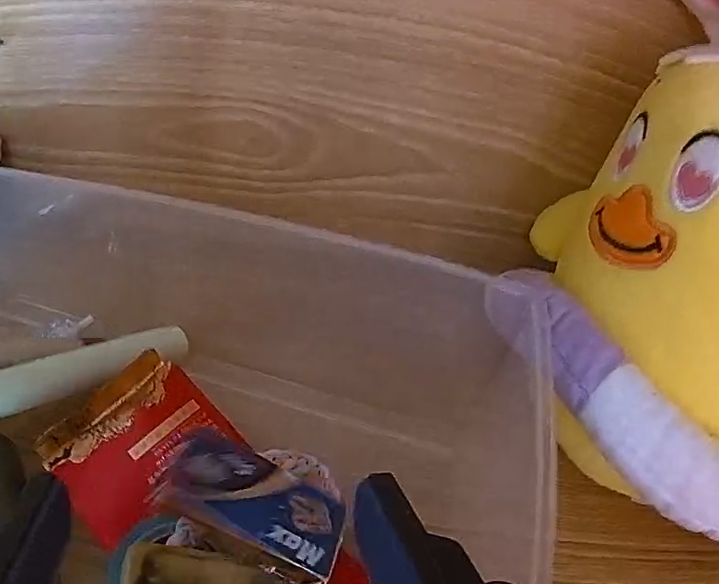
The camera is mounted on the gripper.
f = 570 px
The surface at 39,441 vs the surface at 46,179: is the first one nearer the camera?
Yes.
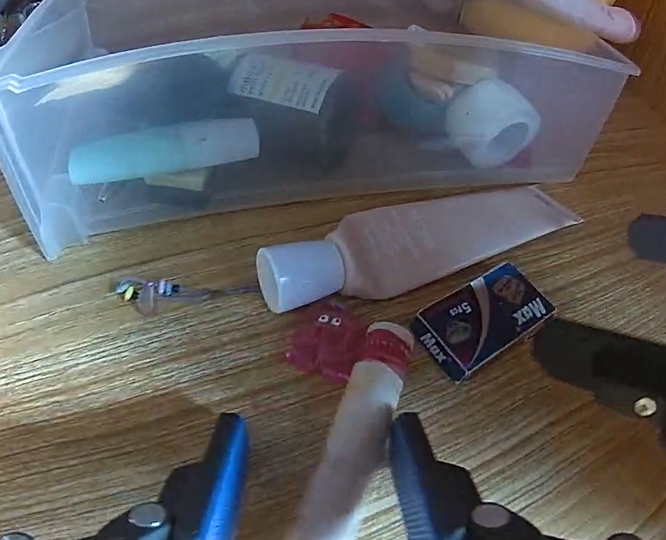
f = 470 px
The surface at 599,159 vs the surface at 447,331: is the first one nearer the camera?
No.
